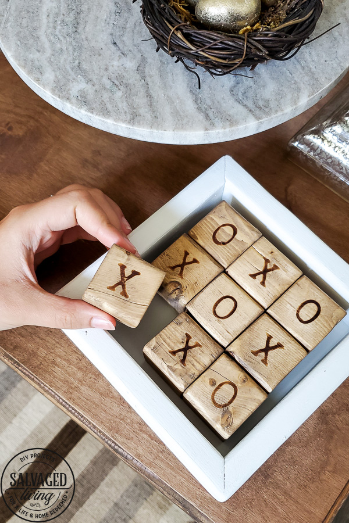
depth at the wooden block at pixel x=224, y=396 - 35.7 centimeters
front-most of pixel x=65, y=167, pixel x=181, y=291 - pixel x=181, y=291
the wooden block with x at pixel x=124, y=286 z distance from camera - 34.4 centimeters
